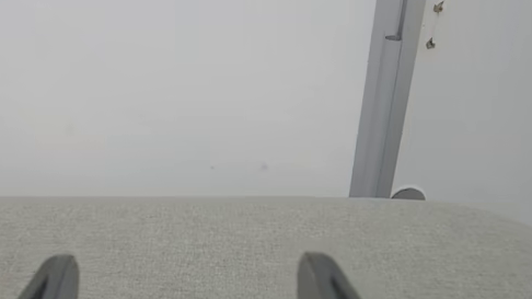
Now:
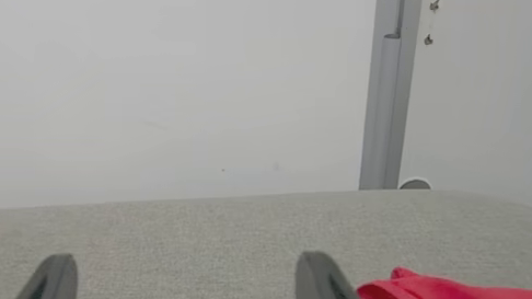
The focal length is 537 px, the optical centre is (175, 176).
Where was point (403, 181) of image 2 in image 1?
[396, 187]
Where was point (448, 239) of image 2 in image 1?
[435, 255]
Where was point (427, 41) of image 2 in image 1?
[429, 44]
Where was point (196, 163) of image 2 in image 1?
[180, 159]
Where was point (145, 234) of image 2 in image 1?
[112, 233]
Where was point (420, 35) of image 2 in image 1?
[422, 39]
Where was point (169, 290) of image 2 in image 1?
[129, 296]
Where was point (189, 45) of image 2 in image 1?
[178, 35]
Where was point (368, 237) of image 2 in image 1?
[350, 248]
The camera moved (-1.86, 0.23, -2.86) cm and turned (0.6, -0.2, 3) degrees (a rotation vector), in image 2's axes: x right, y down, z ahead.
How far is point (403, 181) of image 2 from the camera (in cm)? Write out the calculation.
In image 1: (396, 187)
Lens distortion: small
Corrected for the turn = (396, 187) rotated by (-0.6, 0.2, -3) degrees = (399, 181)
Shift in x = 399 − 403 = -4 px, too small to triangulate
Estimated depth ≈ 72.4 cm
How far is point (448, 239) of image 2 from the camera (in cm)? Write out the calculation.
In image 1: (435, 255)
Lens distortion: small
Corrected for the turn = (435, 255) rotated by (-0.6, 0.2, -3) degrees = (442, 247)
Shift in y = 247 − 239 = 8 px, too small to triangulate
Estimated depth ≈ 39.4 cm
